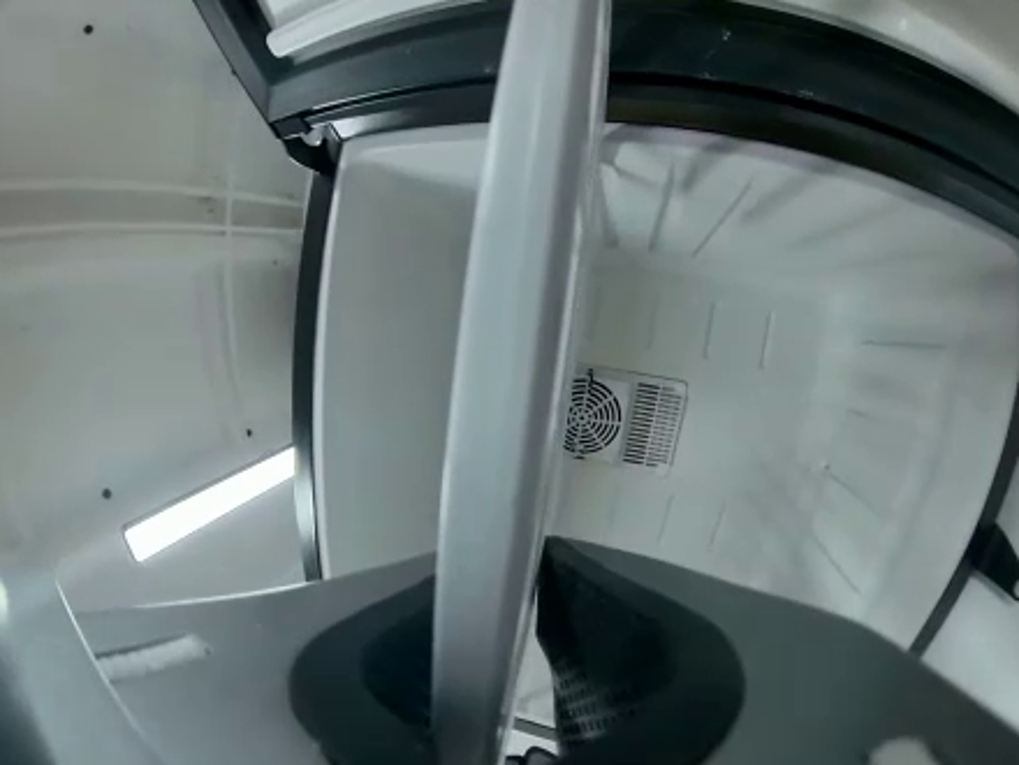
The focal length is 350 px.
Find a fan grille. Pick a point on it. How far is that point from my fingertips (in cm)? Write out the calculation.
Where the fingertips would meet: pixel (511, 540), depth ~ 10.7 cm
Fan grille: pixel (594, 418), depth ~ 37.0 cm
Ahead = object depth - fingertip depth = 37.0 - 10.7 = 26.3 cm
Right of the fingertips ~ 7.2 cm
Down from the fingertips ~ -0.7 cm
Distance = sqrt(ahead**2 + right**2 + down**2) = sqrt(26.3**2 + 7.2**2 + (-0.7)**2) = 27.3 cm
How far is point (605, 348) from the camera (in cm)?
35.7
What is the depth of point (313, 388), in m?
0.206
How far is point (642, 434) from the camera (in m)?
0.361
